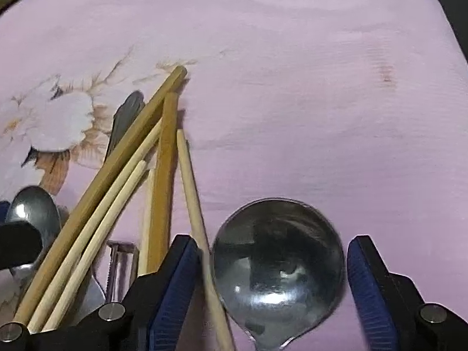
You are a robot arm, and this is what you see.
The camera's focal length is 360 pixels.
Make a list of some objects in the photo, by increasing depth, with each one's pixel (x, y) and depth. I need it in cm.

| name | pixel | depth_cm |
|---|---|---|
| wooden chopstick | [35, 323] | 10.8 |
| wooden chopstick | [77, 276] | 12.5 |
| metal spoon | [32, 204] | 13.4 |

